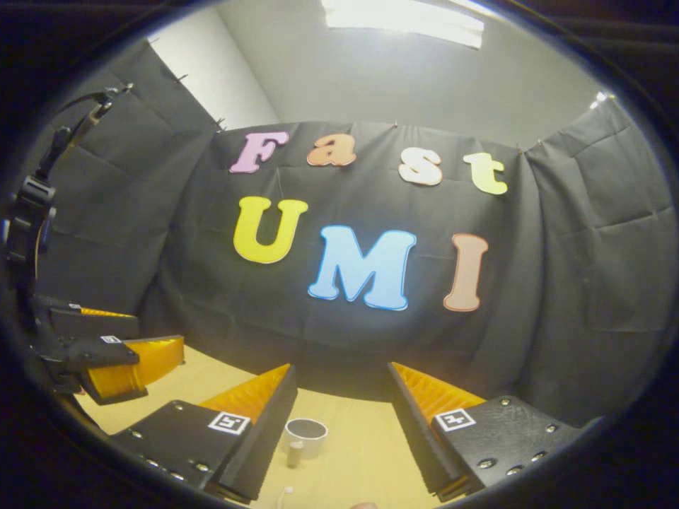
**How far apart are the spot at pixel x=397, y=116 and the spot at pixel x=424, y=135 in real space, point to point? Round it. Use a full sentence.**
The 3D distance between the spot at pixel x=397, y=116 and the spot at pixel x=424, y=135 comes to 40 inches.

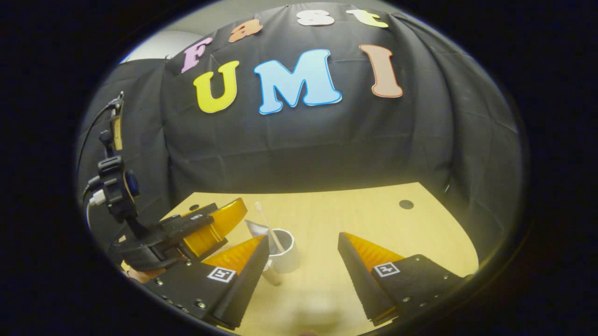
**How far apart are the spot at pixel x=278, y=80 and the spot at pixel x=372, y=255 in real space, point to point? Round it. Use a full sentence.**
The 3D distance between the spot at pixel x=278, y=80 and the spot at pixel x=372, y=255 comes to 28 inches.

